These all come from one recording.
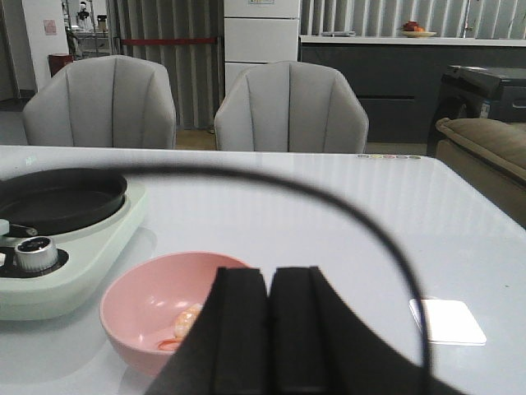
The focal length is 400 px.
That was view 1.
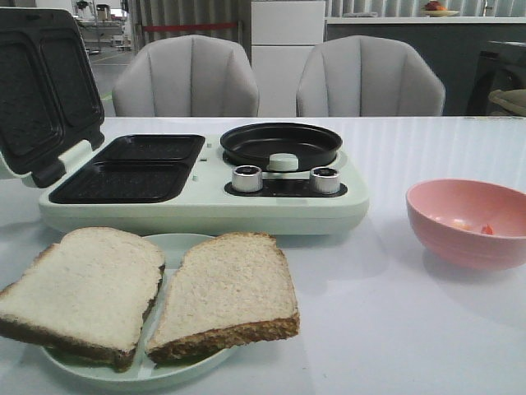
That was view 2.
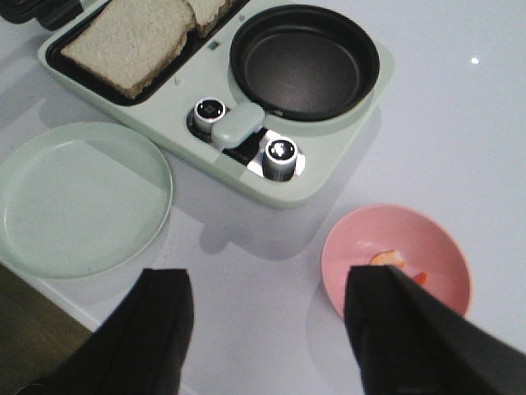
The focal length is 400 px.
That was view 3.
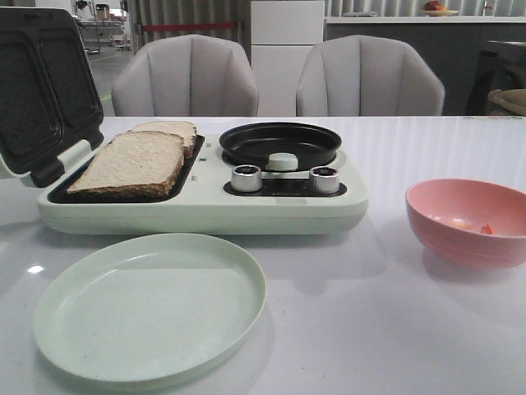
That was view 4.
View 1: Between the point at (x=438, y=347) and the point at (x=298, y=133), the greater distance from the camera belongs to the point at (x=298, y=133).
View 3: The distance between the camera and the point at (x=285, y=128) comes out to 0.421 m.
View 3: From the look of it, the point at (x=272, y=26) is 0.486 m from the camera.
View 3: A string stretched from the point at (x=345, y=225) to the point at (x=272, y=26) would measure 0.258 m.
